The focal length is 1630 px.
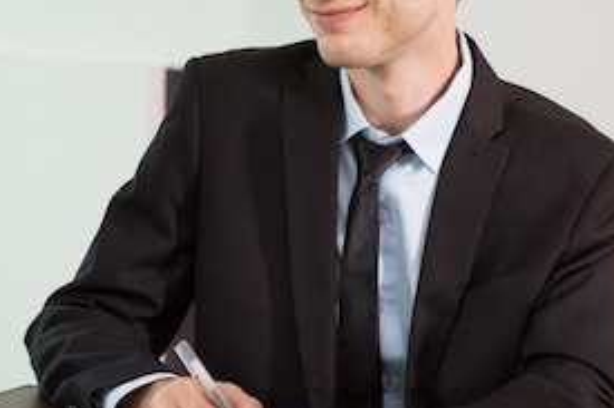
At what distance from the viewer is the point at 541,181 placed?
2.14 m

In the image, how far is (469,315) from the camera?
209 cm

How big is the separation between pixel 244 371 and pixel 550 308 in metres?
0.42

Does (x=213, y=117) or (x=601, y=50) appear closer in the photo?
(x=213, y=117)

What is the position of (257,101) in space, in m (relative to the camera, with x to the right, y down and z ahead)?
(-0.07, -0.14, 2.27)

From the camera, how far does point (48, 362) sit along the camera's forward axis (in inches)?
81.4

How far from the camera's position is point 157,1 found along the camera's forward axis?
386 centimetres

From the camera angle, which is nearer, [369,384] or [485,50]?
[369,384]

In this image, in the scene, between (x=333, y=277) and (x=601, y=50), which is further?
(x=601, y=50)

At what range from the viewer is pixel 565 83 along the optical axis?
3196mm

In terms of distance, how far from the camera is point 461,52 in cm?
229

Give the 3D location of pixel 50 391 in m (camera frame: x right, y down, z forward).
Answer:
(-0.32, 0.24, 2.04)

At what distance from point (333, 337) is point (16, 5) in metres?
2.22

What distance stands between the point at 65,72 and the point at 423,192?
1.94 metres

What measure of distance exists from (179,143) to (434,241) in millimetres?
400

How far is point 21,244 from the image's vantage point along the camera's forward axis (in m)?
4.07

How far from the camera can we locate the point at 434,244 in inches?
82.6

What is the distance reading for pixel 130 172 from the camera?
12.7 ft

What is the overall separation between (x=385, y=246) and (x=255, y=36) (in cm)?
164

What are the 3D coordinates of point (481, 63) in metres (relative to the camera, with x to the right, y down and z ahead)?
(0.24, -0.20, 2.27)

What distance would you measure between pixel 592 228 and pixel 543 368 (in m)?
0.21
